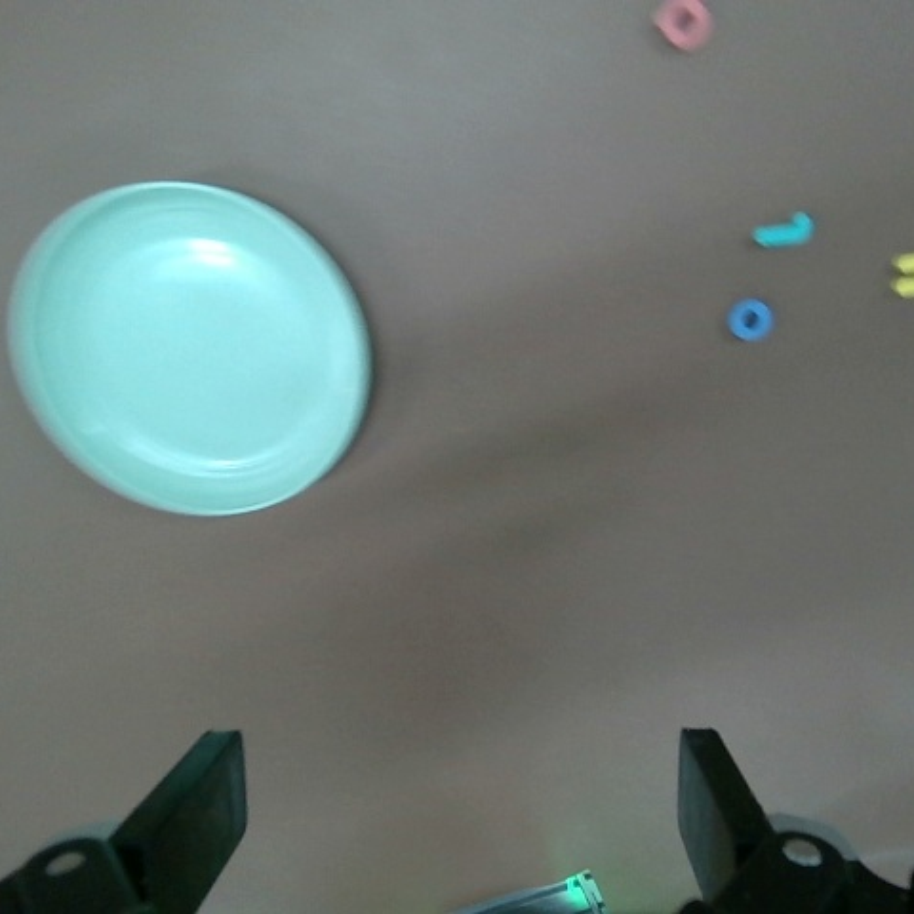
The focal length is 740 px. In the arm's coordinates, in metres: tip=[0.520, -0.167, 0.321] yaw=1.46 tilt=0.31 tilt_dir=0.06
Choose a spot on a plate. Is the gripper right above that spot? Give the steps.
Plate: at (189, 337)
Where the gripper would land: (463, 364)
Error right in the picture ≈ -0.166 m
Error up in the picture ≈ 0.023 m
Picture right, in the arm's axes = (cos(yaw), sin(yaw)) = (cos(1.46), sin(1.46)) = (0.111, 0.994)
Picture up, in the arm's axes = (-sin(yaw), cos(yaw)) = (-0.994, 0.111)
Move = error right × picture right + error up × picture up = -0.166 × (0.111, 0.994) + 0.023 × (-0.994, 0.111) = (-0.041, -0.162) m
New position = tip + move = (0.520, -0.167) + (-0.041, -0.162) = (0.479, -0.329) m
Distance to move = √((-0.041)² + (-0.162)²) = 0.167 m
Lined up (within 0.02 m)? 0.167 ≥ 0.02, so no
